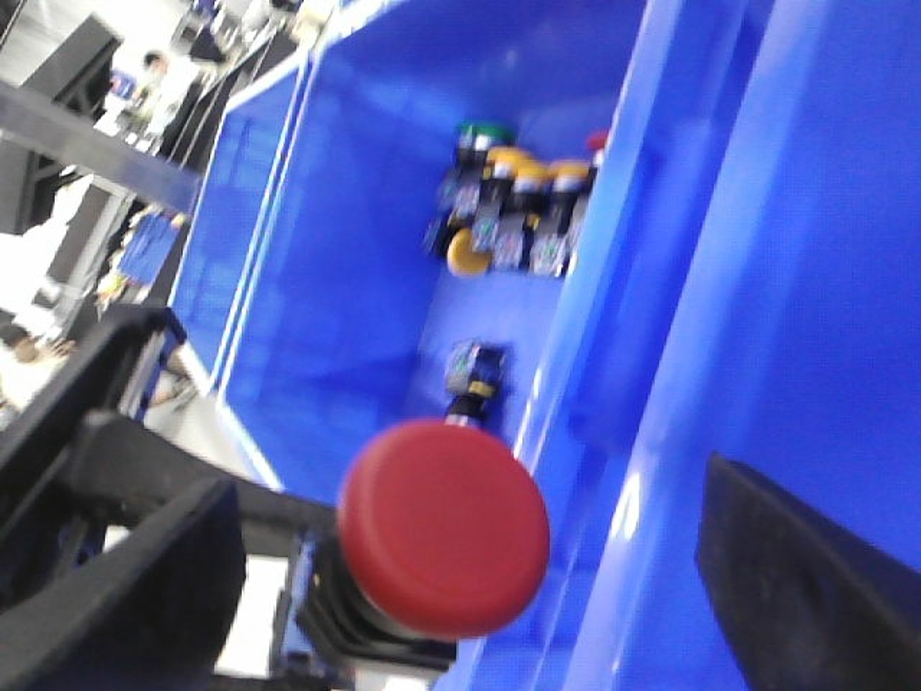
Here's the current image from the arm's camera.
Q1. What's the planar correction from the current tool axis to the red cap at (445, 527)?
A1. 0.004 m to the left and 0.006 m down.

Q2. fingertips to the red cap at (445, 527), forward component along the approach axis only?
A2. 0.006 m.

